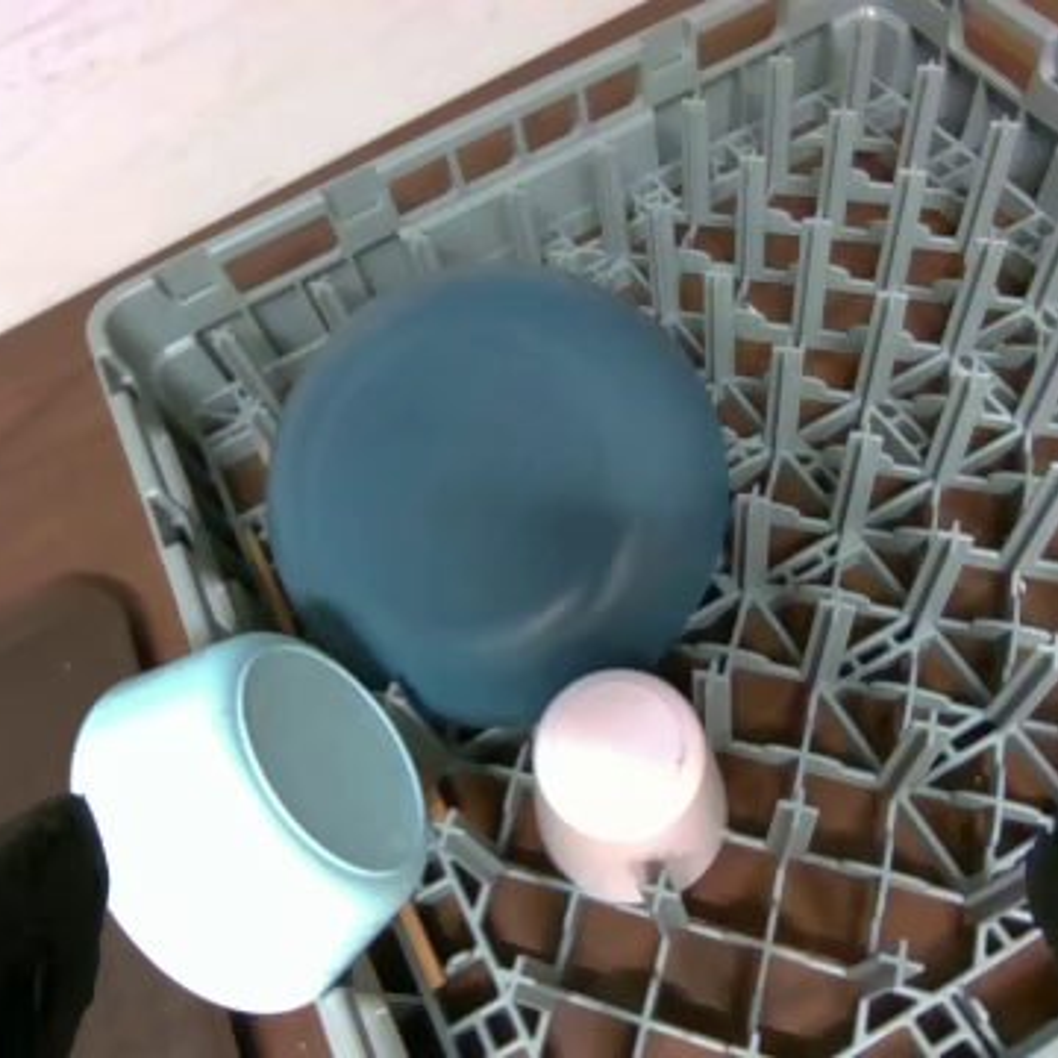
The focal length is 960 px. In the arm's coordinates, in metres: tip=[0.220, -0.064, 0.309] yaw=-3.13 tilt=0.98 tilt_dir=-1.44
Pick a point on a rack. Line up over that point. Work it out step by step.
Rack: pixel (1035, 383)
Spot straight below the gripper: (695, 1035)
Gap right in the image ~ 0.175 m
Gap up in the image ~ 0.268 m
Image right, in the arm's axes = (cos(yaw), sin(yaw)) = (cos(-3.13), sin(-3.13)) = (-1.000, -0.012)
Image up, in the arm's axes = (-sin(yaw), cos(yaw)) = (0.012, -1.000)
Move = gap right * image right + gap up * image up = 0.175 * (-1.000, -0.012) + 0.268 * (0.012, -1.000) = (-0.172, -0.270) m
New position = tip + move = (0.220, -0.064) + (-0.172, -0.270) = (0.048, -0.334) m
Distance to move = sqrt((-0.172)**2 + (-0.270)**2) = 0.320 m
Lined up before moving (within 0.02 m)? 0.320 >= 0.02, so no
